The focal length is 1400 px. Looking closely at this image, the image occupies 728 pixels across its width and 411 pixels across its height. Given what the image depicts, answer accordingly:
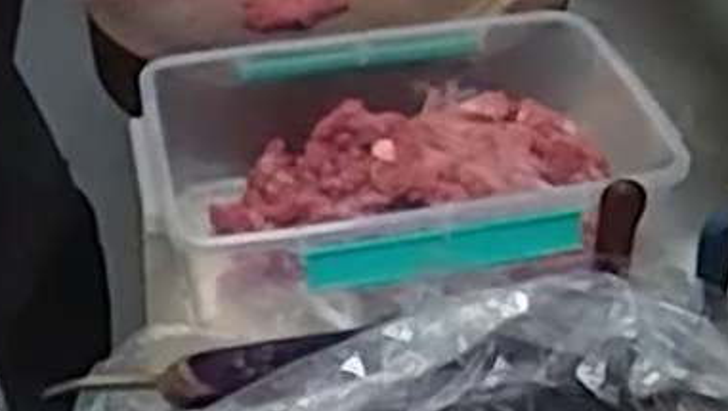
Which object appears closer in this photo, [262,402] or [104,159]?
[262,402]

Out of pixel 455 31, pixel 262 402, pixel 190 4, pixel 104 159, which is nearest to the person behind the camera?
pixel 262 402

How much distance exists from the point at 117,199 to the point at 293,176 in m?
0.63

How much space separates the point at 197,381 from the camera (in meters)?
0.92

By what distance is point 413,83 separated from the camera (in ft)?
3.88

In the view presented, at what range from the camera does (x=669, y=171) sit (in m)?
1.00

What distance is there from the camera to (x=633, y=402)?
0.87 metres

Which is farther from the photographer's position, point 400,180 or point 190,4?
point 190,4

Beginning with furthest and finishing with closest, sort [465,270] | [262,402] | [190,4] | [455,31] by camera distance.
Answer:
[190,4] → [455,31] → [465,270] → [262,402]

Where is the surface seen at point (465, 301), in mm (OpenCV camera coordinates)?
(64, 60, 893)

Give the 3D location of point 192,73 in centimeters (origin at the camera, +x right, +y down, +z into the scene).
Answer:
(-14.0, -10.7, 113.3)

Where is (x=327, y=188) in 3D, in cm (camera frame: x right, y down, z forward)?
(-2.8, -1.3, 105.6)

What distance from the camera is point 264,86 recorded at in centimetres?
115.6

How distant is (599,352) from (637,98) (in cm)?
30.1

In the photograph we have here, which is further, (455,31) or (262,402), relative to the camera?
(455,31)

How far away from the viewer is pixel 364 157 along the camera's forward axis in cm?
105.0

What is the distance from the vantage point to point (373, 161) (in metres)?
1.03

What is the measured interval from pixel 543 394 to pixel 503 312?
0.184 feet

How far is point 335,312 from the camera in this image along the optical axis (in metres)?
0.97

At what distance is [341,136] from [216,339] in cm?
19.9

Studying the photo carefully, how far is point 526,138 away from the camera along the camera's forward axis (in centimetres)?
112.1

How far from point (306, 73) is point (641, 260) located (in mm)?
314

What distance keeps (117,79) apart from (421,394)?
59.2 centimetres
